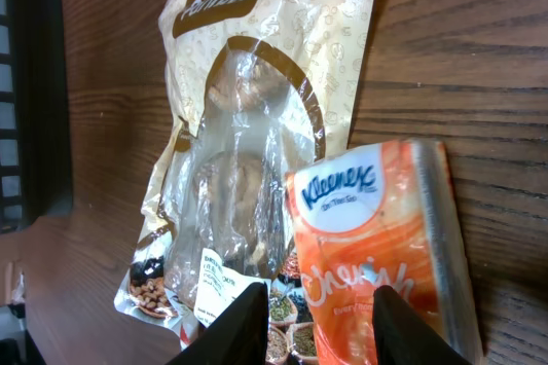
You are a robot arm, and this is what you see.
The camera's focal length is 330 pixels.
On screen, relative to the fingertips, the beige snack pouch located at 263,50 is higher.
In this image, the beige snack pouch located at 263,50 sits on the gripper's left.
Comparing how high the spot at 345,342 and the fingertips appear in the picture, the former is lower.
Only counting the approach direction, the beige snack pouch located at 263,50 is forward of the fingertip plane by 67 millimeters.
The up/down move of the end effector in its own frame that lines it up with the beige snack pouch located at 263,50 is 62 millimeters up.
